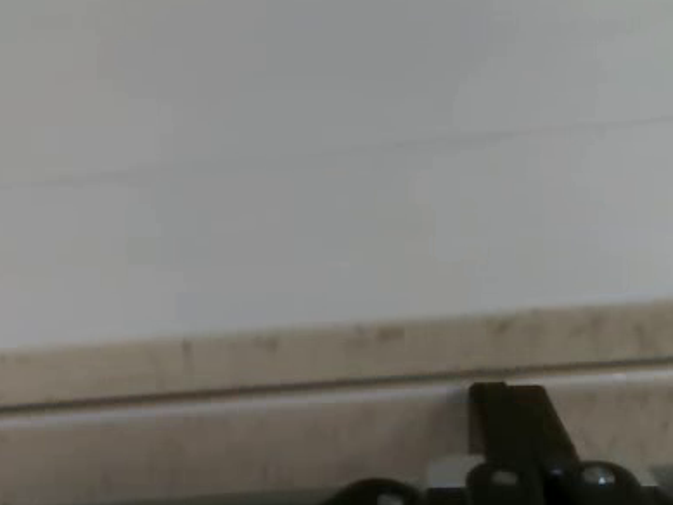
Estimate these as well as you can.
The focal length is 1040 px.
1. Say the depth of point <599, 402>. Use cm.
20.4cm
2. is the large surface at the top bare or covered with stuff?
bare
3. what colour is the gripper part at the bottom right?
black
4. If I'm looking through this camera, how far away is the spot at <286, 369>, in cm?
20.3cm
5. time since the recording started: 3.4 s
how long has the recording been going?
3.4 s
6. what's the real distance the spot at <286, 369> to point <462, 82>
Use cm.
9.7cm
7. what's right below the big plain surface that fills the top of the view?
a beige strip with a dark groove running along it is right below it.
